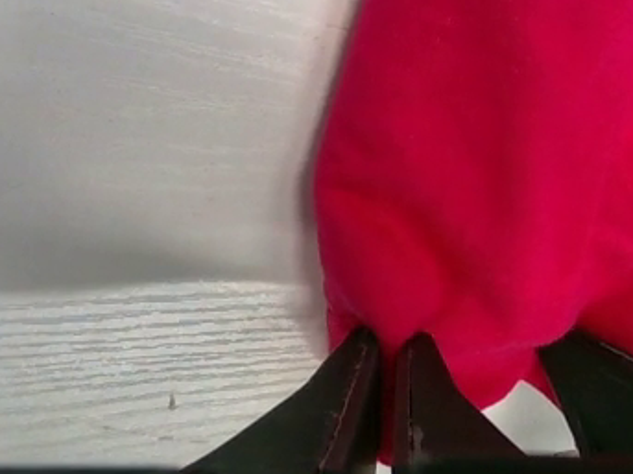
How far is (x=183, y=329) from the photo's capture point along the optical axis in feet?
0.471

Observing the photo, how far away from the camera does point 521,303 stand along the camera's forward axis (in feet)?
0.503

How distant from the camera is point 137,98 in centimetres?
11.7

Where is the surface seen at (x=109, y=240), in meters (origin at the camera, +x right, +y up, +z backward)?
(-0.034, -0.001, -0.127)

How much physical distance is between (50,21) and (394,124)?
0.057 meters

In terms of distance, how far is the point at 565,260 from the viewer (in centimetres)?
15.8

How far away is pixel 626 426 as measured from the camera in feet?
0.552

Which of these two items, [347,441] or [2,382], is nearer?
[347,441]

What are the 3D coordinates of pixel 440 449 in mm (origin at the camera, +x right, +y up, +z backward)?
(14, -25, -82)

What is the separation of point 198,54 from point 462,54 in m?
0.046

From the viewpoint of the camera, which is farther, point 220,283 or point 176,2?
point 220,283

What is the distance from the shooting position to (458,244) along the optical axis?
14.4 cm

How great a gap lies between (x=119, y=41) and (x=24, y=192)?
0.027 metres

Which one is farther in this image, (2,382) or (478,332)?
(478,332)

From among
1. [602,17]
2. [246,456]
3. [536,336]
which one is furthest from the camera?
[536,336]

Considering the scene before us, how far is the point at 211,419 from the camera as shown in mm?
159

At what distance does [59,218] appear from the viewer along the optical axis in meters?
0.121

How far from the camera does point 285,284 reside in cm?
14.9

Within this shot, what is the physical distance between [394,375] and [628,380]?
6.4cm

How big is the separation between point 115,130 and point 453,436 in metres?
0.070

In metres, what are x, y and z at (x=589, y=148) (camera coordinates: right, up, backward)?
(0.058, 0.019, -0.149)

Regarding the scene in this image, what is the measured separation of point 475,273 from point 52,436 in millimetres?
88

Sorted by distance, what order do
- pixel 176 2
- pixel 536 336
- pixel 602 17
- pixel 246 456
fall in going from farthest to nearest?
pixel 536 336 → pixel 602 17 → pixel 176 2 → pixel 246 456
